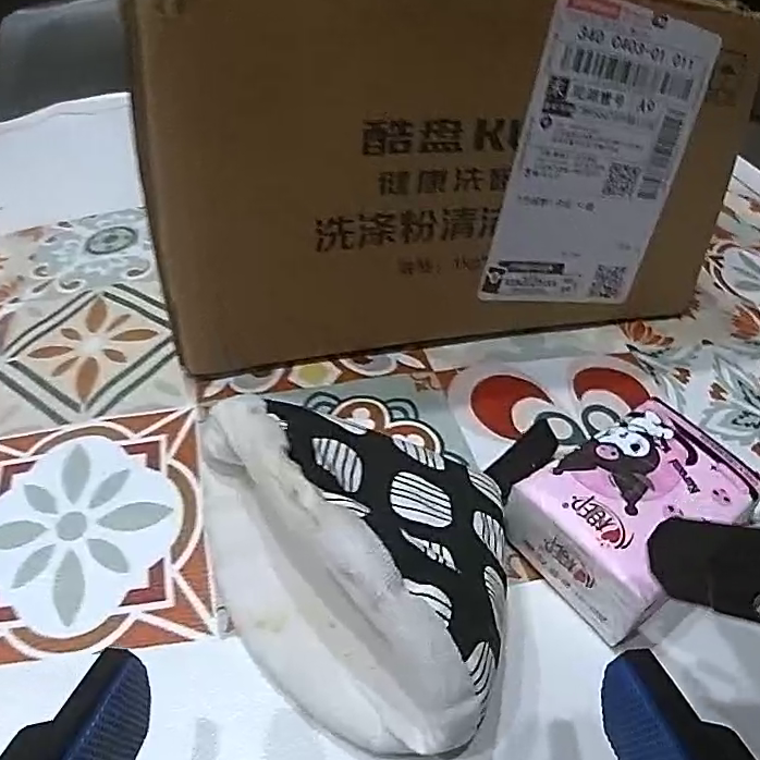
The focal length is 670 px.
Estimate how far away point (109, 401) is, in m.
0.240
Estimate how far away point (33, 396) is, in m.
0.242
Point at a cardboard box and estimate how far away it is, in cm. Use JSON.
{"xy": [331, 103], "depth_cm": 17.8}
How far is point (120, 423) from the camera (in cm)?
23.3
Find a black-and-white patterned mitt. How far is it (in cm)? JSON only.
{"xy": [356, 546], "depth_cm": 13.4}
